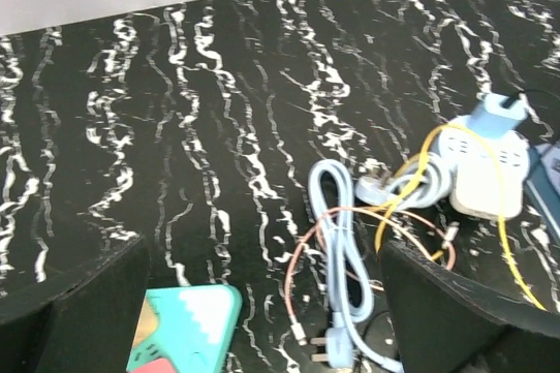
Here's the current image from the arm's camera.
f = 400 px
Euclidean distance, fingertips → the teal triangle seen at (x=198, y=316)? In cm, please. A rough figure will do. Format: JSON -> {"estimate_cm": 24}
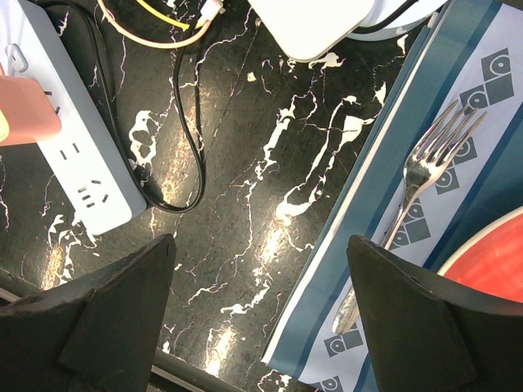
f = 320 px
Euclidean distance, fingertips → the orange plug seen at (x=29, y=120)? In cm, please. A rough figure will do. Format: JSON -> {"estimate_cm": 17}
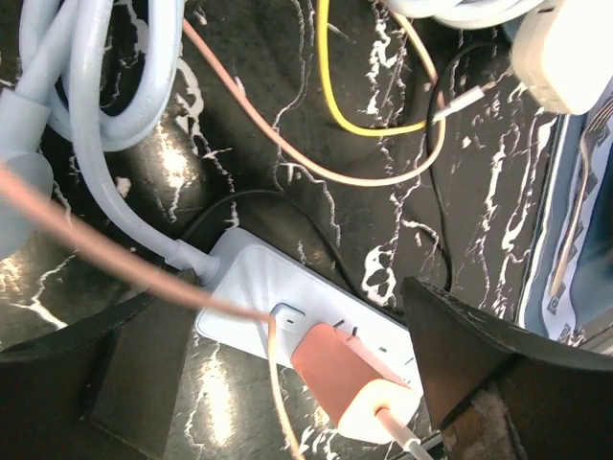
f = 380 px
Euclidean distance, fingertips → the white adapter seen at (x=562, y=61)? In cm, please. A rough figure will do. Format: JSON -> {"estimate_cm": 15}
